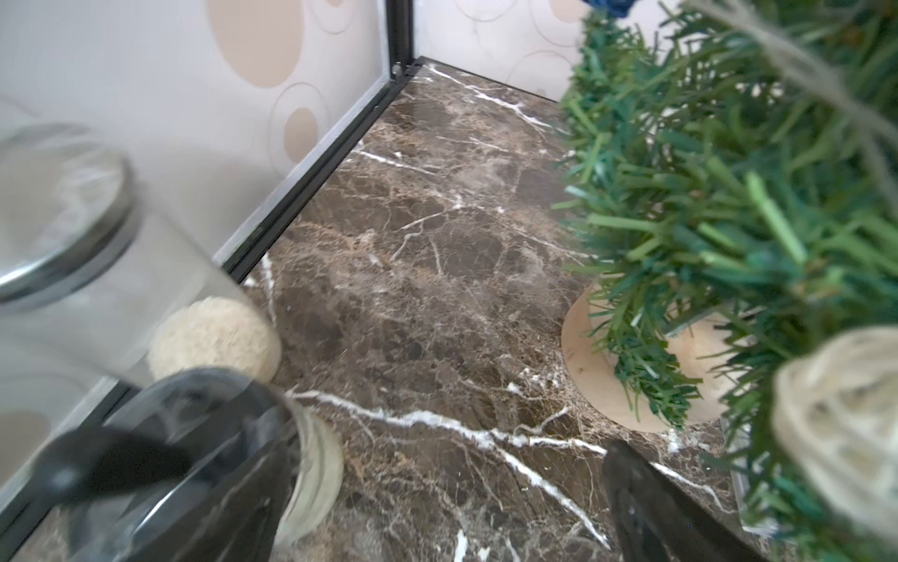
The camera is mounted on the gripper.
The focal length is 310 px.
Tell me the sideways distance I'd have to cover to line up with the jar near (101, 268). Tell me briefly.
Roughly 0.112 m left for the jar near (101, 268).
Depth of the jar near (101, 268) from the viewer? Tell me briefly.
Maybe 0.102 m.
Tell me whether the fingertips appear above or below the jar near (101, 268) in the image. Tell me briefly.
The fingertips appear below the jar near (101, 268) in the image.
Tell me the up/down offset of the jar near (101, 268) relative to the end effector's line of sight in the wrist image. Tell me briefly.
0.046 m up in the wrist view.
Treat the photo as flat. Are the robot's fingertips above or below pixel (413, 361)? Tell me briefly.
The robot's fingertips appear below pixel (413, 361) in the photo.
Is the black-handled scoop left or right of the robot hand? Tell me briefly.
My answer: left.
